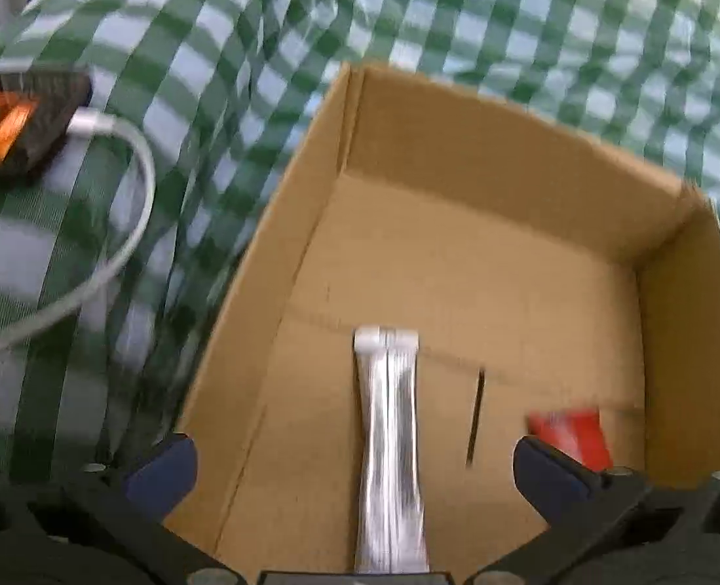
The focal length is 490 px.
Compute the depth of the spot at (503, 228) in camera coordinates. 37.5 cm
Estimate depth: the spot at (563, 198). 34.2 cm
What's the range from the camera to the spot at (36, 283)? 18.8 cm
Of the two, the spot at (121, 110) and the spot at (2, 276), which one is farther back? the spot at (121, 110)
Seen from the camera, which is farther off, the spot at (203, 445) or the spot at (409, 417)? the spot at (409, 417)
Can you estimate how far the spot at (36, 283) is from the spot at (503, 228)? 32.5 cm
